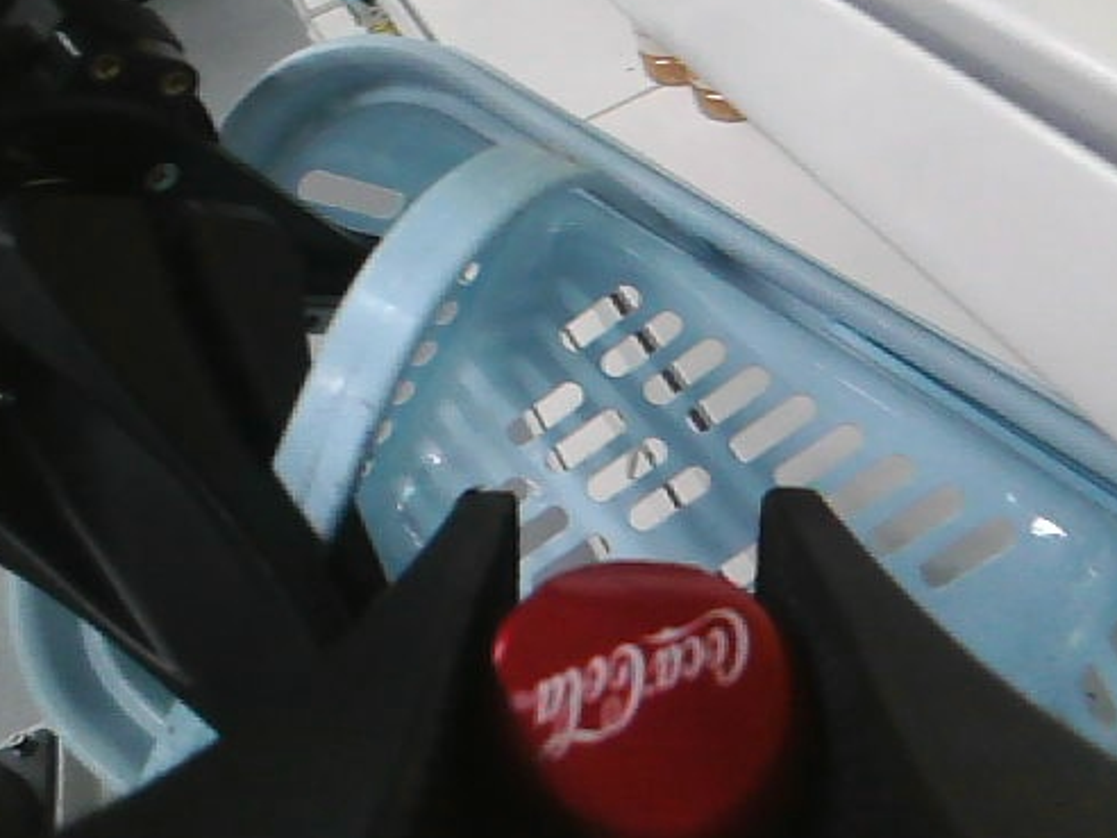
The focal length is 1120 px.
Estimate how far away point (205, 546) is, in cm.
15.2
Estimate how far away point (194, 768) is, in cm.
6.9
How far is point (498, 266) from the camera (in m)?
0.221
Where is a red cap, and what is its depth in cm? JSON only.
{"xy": [645, 677], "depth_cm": 9.4}
